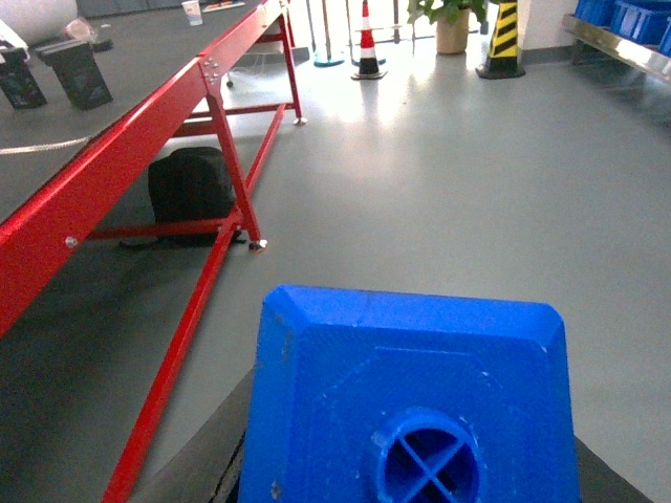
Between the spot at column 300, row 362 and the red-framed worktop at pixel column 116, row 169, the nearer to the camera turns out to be the spot at column 300, row 362.
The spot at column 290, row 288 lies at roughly 6.9 cm from the camera.
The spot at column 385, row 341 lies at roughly 6.2 cm from the camera.
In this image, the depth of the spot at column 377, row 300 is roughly 6.7 cm.
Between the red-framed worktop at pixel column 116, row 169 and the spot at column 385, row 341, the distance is 93.9 cm.
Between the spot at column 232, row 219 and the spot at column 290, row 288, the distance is 177.7 cm.
